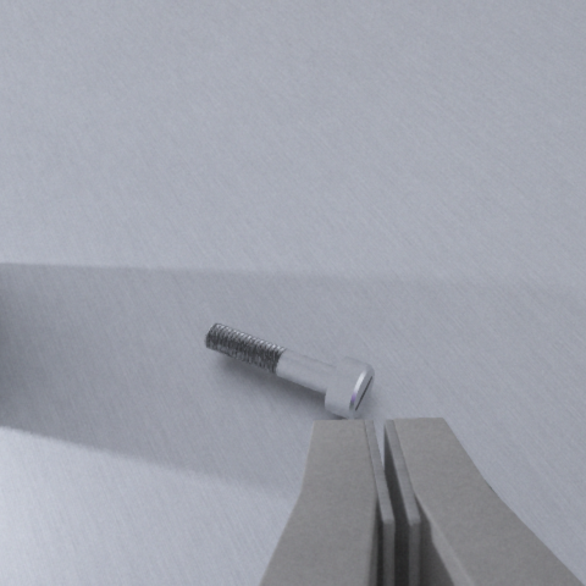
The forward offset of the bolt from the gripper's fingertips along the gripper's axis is 0.102 meters.
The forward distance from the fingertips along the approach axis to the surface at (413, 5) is 0.282 meters.
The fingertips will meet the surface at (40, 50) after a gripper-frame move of 0.160 meters left, 0.092 meters up and 0.302 meters forward.
